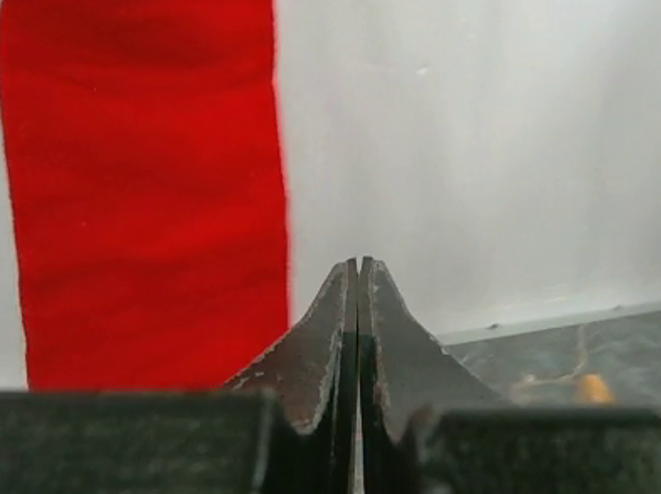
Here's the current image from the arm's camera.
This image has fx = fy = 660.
What's the distance from my viewpoint to point (569, 348)? Reply in plain English. Answer: Close to 0.472 m.
Give me the depth of point (574, 222). Reply in plain English. Answer: Depth: 0.476 m.
Give me the direct distance from point (470, 367) to point (574, 222). Reply in plain English. Answer: About 0.132 m, straight-line.
So how far away from us is point (7, 372) in this picture? Reply in plain English. Answer: Around 0.445 m.
Could you estimate how far point (305, 249) is from the camera? Reply in plain English. Answer: I'd estimate 0.442 m.
